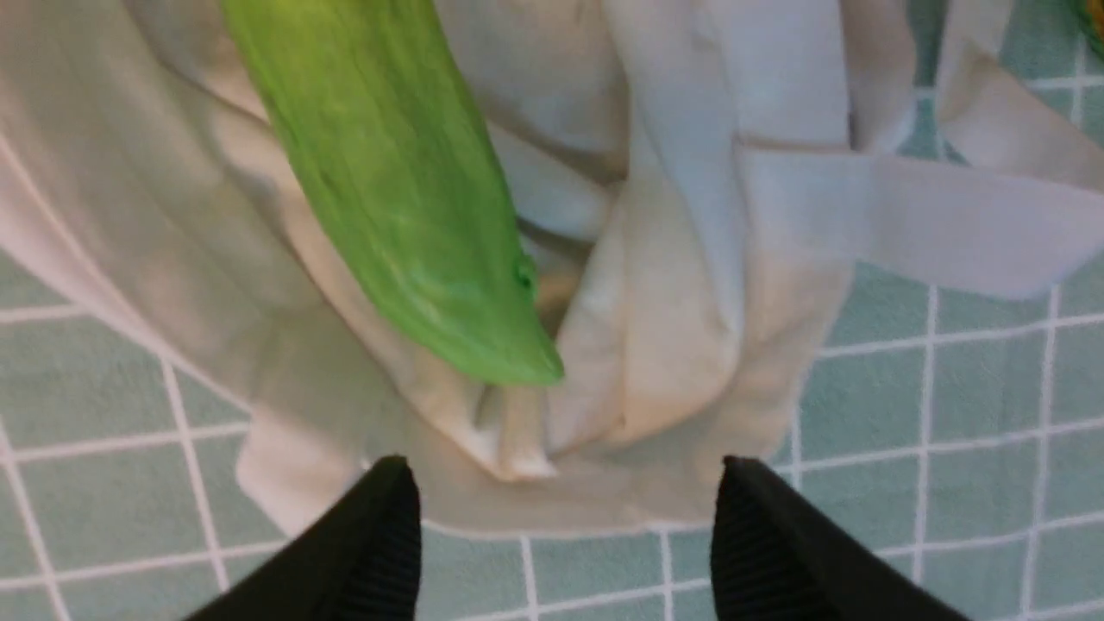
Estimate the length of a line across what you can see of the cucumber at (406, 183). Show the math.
Physical size ≈ 4.1 cm
Opposite edges: (319, 221), (490, 147)
Apparent size = √((490 − 319)² + (221 − 147)²) = 186 px
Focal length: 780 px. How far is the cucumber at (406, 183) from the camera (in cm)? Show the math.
Depth = focal length × physical size / apparent size = 780 × 4.1 / 186 = 17.2 cm
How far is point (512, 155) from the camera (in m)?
0.213
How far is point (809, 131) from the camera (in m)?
0.175
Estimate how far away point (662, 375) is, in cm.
20.5
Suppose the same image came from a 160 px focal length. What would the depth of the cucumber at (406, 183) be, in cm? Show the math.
Depth = focal length × physical size / apparent size = 160 × 4.1 / 186 = 3.5 cm
